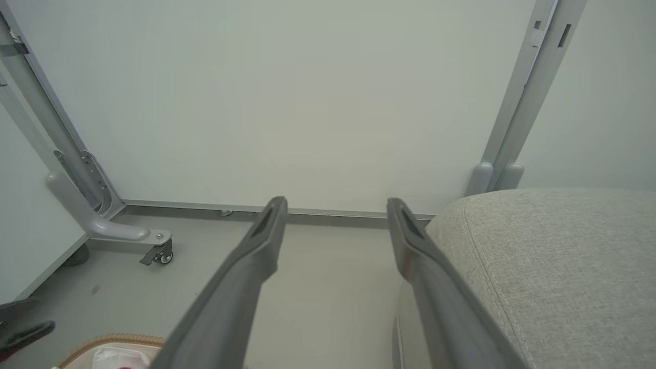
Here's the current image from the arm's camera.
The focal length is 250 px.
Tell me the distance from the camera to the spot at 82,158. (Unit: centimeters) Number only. 61.2
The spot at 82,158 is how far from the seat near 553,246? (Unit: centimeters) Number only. 92.1
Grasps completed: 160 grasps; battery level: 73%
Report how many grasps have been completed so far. So far, 160 grasps have been completed.
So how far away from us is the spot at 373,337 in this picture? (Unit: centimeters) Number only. 46.9
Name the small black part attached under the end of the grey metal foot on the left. a caster wheel
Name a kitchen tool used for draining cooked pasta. a colander
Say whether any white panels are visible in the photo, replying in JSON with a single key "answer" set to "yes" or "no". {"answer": "yes"}
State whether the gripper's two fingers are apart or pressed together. The gripper's two fingers are apart.
